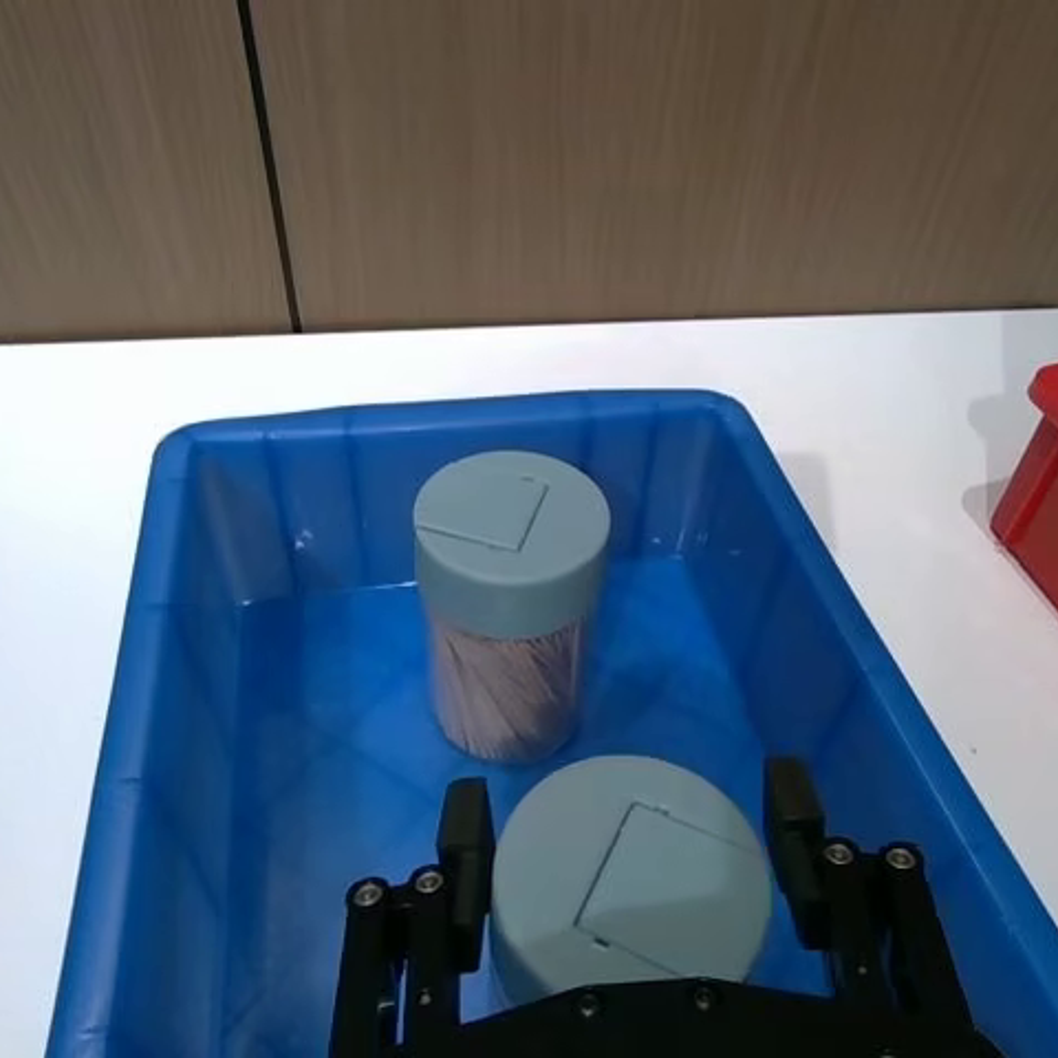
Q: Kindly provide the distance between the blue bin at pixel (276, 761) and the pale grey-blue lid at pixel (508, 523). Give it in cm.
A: distance from the blue bin at pixel (276, 761) to the pale grey-blue lid at pixel (508, 523) is roughly 10.3 cm
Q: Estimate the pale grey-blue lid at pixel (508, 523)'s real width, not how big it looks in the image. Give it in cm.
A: The width of the pale grey-blue lid at pixel (508, 523) is 4.5 cm.
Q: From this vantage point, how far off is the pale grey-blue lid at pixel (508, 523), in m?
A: Measured from the camera, the pale grey-blue lid at pixel (508, 523) is 0.210 m away.
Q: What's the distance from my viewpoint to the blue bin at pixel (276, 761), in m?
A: The depth of the blue bin at pixel (276, 761) is 0.246 m.
